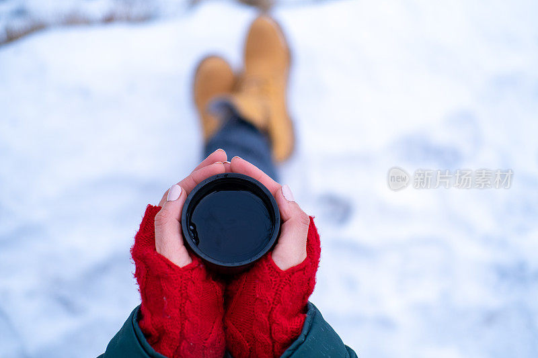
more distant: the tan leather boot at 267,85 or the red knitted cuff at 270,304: The tan leather boot
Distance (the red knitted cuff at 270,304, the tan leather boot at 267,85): 449mm
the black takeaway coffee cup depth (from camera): 415mm
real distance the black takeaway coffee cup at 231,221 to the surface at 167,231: 58mm
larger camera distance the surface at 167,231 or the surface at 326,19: The surface at 326,19
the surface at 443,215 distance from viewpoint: 688mm
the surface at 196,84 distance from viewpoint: 763mm
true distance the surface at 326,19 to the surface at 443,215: 381mm
